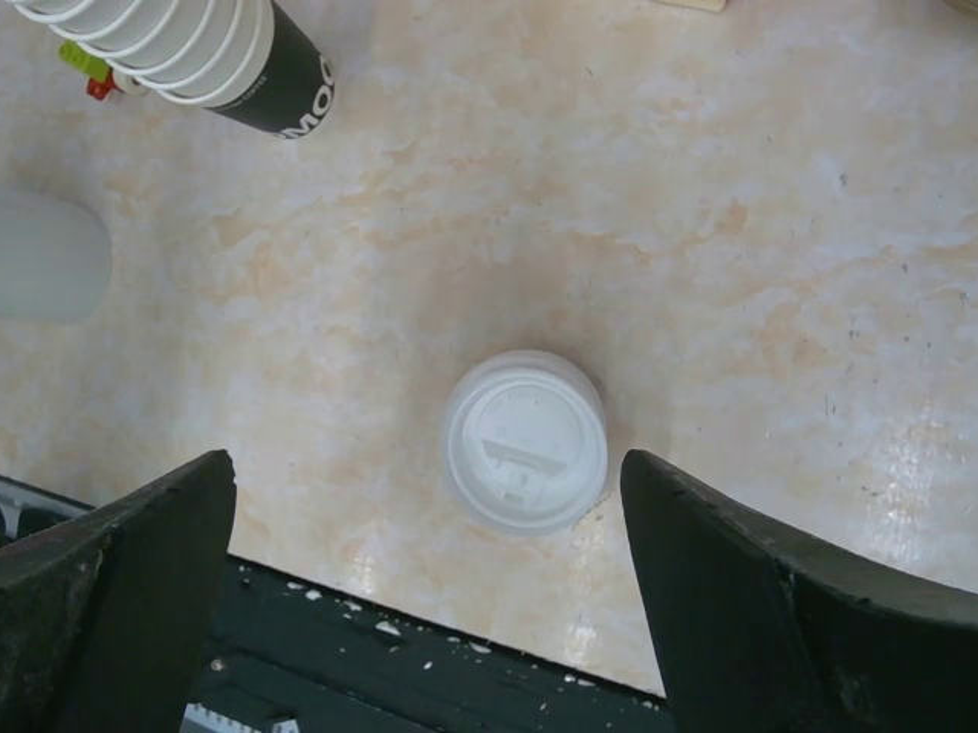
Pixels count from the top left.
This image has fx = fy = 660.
Do you know how far the fingertips are from the lid?
Answer: approx. 22 centimetres
